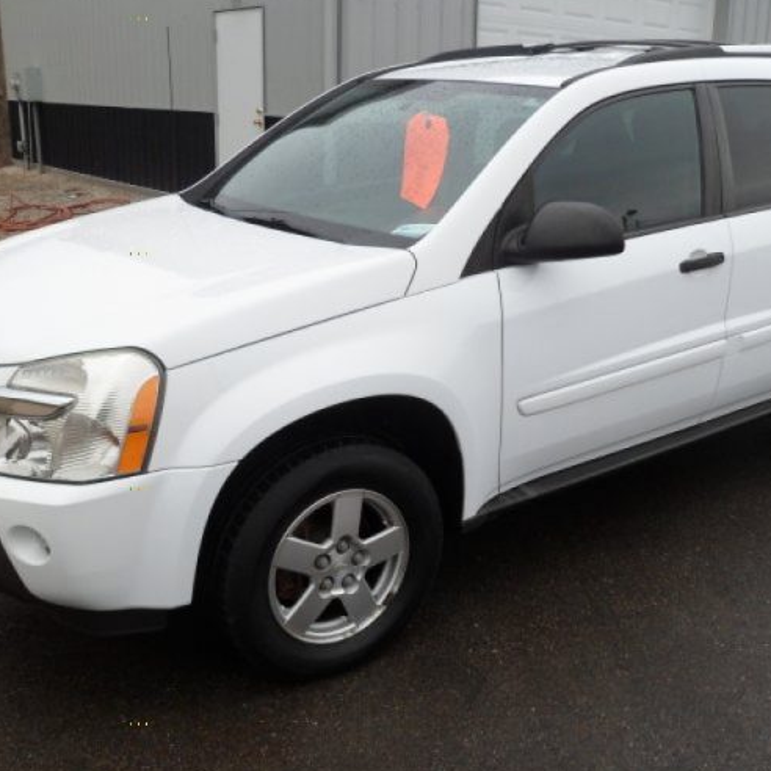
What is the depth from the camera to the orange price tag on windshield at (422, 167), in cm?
348.2
